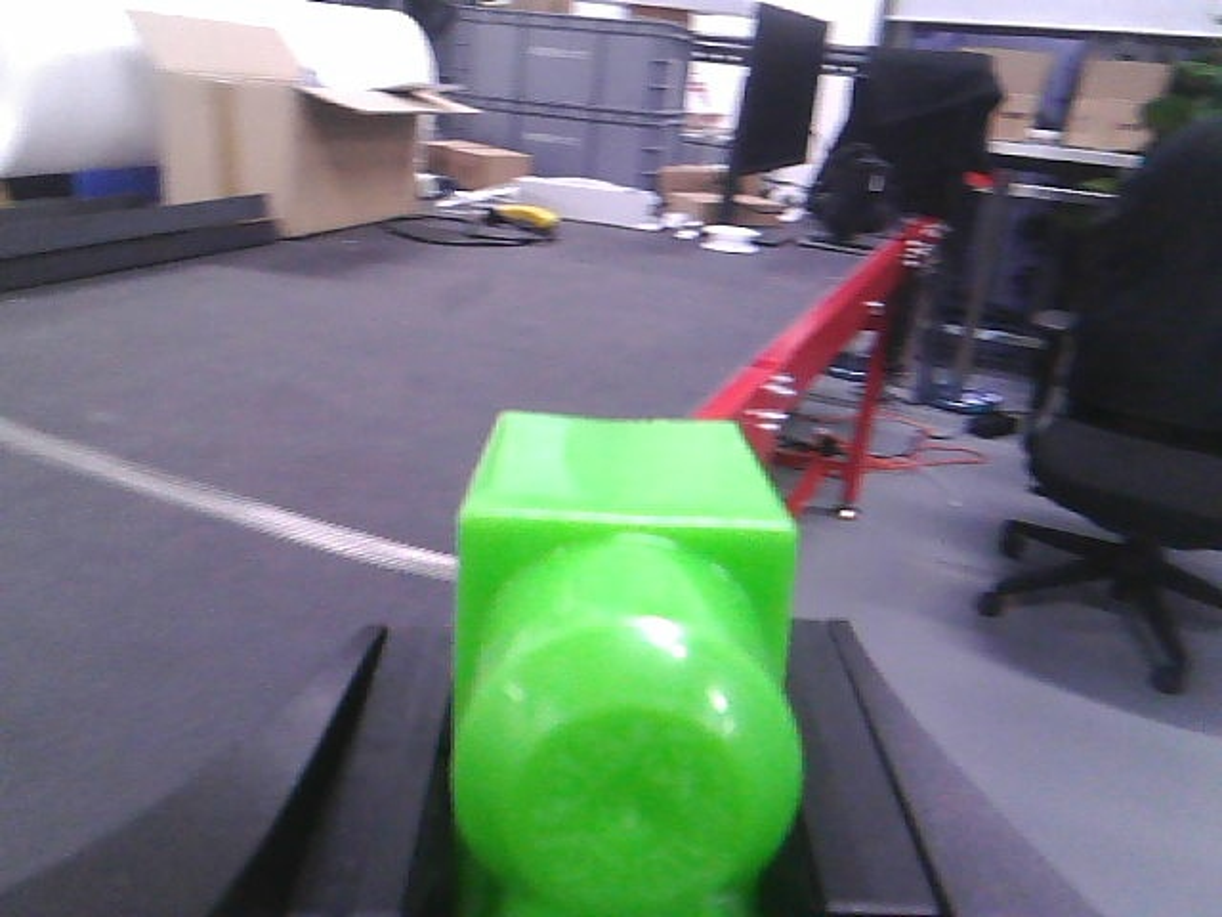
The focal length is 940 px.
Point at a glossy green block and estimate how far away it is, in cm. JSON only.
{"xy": [625, 774], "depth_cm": 7.9}
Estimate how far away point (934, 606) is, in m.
2.280
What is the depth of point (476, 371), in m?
1.107
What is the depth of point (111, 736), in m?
0.472
